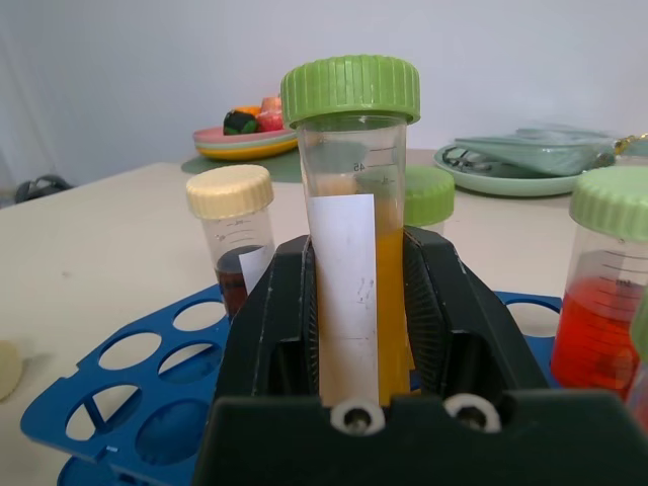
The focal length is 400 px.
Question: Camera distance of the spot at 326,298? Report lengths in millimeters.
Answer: Roughly 95 mm.

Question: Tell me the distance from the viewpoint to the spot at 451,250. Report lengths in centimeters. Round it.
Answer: Roughly 9 cm.

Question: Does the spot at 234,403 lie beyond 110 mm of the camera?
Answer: No.

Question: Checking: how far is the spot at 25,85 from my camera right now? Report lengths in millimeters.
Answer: Roughly 1103 mm.

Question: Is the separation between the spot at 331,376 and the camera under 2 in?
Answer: No.

